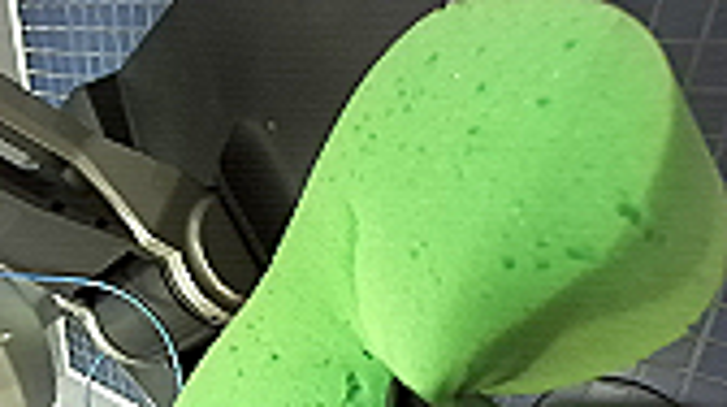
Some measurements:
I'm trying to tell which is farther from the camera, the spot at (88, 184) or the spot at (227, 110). spot at (227, 110)
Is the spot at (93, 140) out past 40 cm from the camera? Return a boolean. False
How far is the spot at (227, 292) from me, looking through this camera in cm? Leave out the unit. 29.6
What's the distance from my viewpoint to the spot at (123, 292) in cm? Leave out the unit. 30.8
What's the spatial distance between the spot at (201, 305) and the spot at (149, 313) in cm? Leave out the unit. 5.0
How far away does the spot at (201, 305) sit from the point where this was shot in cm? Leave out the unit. 29.1
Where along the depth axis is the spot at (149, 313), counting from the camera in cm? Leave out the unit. 30.4
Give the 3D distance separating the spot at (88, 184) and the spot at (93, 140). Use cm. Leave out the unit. 3.5
